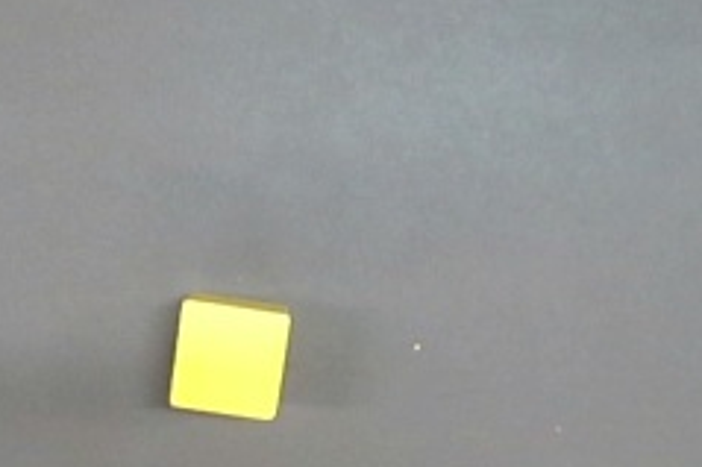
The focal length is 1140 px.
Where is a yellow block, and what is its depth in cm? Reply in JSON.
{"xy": [230, 359], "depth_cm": 51.1}
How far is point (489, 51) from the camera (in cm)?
53.5
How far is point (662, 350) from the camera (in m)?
0.56
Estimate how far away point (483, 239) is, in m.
0.55
